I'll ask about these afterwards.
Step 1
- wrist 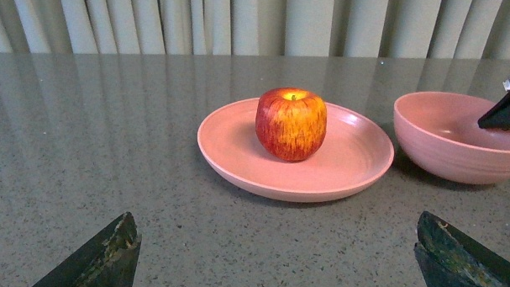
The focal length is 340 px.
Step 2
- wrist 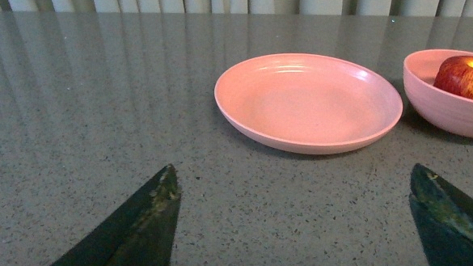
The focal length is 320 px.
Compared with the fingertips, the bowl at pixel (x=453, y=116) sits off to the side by seventeen centimetres right.
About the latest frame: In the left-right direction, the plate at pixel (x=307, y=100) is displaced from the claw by five centimetres right.
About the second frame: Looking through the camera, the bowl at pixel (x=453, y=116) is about twenty-nine centimetres away.
